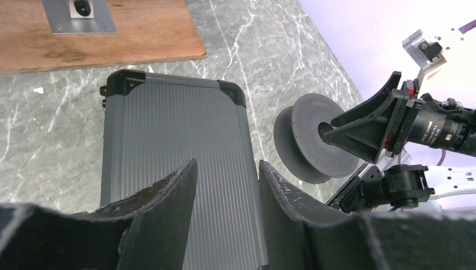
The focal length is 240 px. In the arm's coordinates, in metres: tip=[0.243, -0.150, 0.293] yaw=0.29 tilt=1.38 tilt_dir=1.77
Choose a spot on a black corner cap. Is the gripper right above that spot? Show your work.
Black corner cap: at (230, 88)
Going straight down, the gripper lands at: (153, 220)
Error right in the picture ≈ 0.072 m
Error up in the picture ≈ 0.201 m
Picture right, in the arm's axes = (cos(yaw), sin(yaw)) = (cos(0.29), sin(0.29)) = (0.958, 0.286)
Picture up, in the arm's axes = (-sin(yaw), cos(yaw)) = (-0.286, 0.958)
Move = error right × picture right + error up × picture up = 0.072 × (0.958, 0.286) + 0.201 × (-0.286, 0.958) = (0.011, 0.213) m
Target = tip + move = (0.243, -0.150) + (0.011, 0.213) = (0.254, 0.063) m
Distance to move = √(0.011² + 0.213²) = 0.213 m
Lined up (within 0.02 m)? 0.213 ≥ 0.02, so no
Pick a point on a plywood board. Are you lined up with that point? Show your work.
Plywood board: at (156, 37)
Going straight down, the gripper lands at: (153, 220)
Error right in the picture ≈ -0.055 m
Error up in the picture ≈ 0.342 m
Picture right, in the arm's axes = (cos(yaw), sin(yaw)) = (cos(0.29), sin(0.29)) = (0.958, 0.286)
Picture up, in the arm's axes = (-sin(yaw), cos(yaw)) = (-0.286, 0.958)
Move = error right × picture right + error up × picture up = -0.055 × (0.958, 0.286) + 0.342 × (-0.286, 0.958) = (-0.151, 0.312) m
Target = tip + move = (0.243, -0.150) + (-0.151, 0.312) = (0.092, 0.162) m
Distance to move = √((-0.151)² + 0.312²) = 0.347 m
Lined up (within 0.02 m)? 0.347 ≥ 0.02, so no
